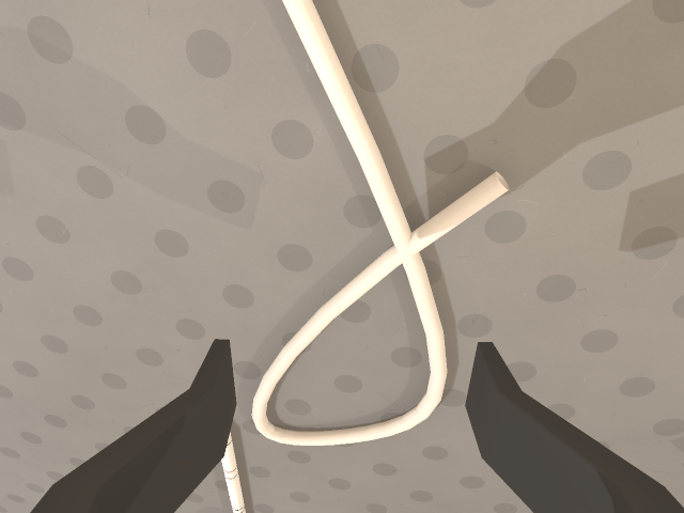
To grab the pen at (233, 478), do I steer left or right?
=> My answer: left.
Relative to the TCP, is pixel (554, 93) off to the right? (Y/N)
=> Y
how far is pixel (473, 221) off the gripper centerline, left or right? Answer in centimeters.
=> Maybe 4.1 cm right.
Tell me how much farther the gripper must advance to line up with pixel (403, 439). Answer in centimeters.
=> Roughly 6.8 cm ahead of the tips.
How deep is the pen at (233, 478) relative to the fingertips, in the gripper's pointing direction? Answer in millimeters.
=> 83 mm or so.
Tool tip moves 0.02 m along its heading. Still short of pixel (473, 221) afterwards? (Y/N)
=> Y
